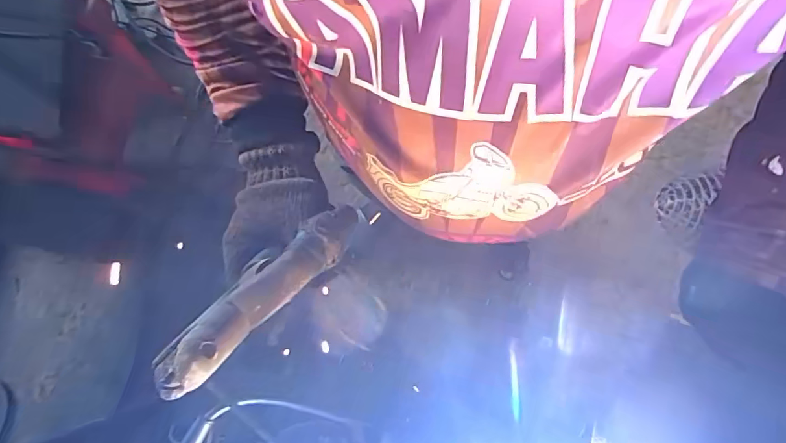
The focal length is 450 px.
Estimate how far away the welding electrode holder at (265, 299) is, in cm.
28.5
